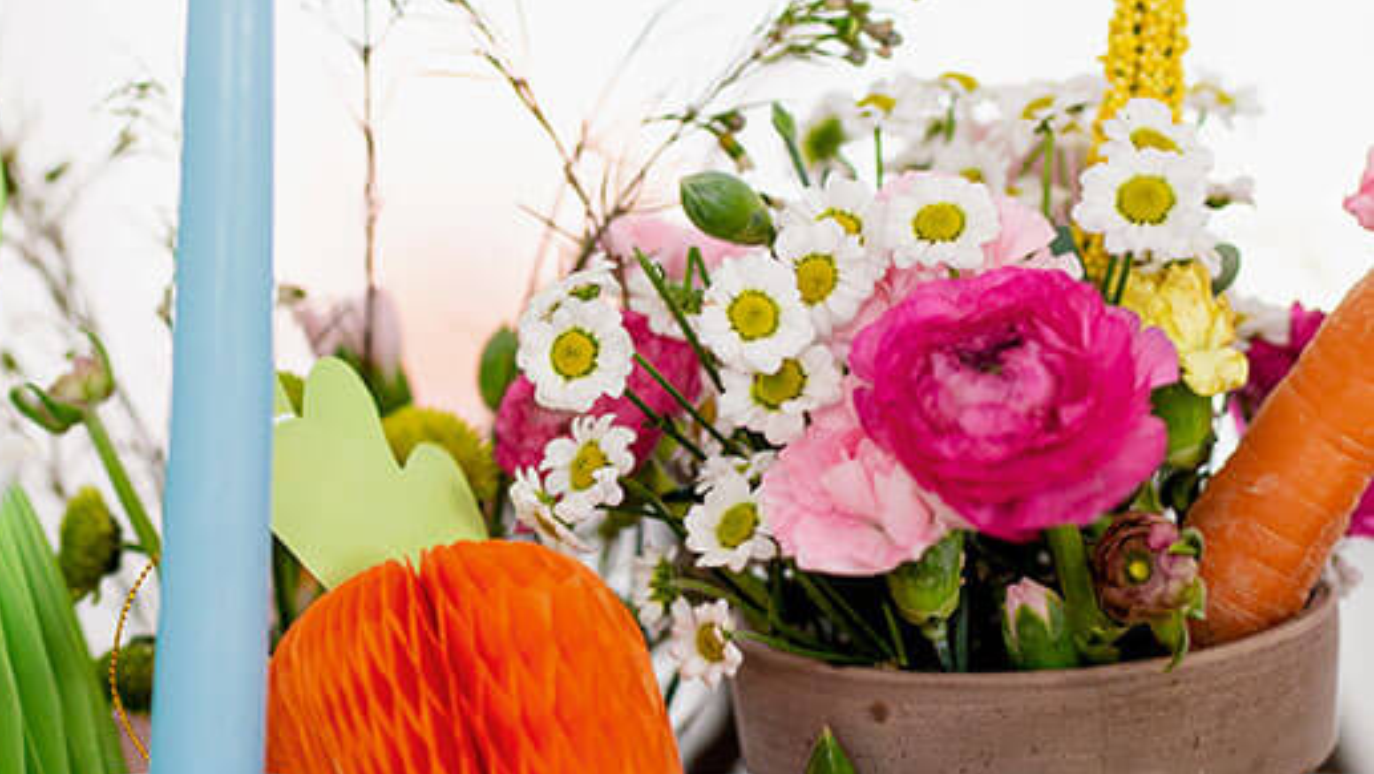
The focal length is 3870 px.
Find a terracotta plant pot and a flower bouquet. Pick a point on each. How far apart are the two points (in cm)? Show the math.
Terracotta plant pot: pixel (1059, 770), depth ≈ 69.9 cm
Flower bouquet: pixel (958, 477), depth ≈ 66.9 cm
Difference in the image plane ≈ 5.9 cm
Depth difference = 69.9 - 66.9 = 3.0 cm
Distance = √(difference in the image plane² + depth difference²) = √(5.9² + 3.0²) = 6.6 cm
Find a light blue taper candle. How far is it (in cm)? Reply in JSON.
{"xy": [219, 301], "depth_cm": 63.6}
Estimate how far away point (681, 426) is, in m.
0.775
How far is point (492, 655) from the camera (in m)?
0.669
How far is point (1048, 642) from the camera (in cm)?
70.1
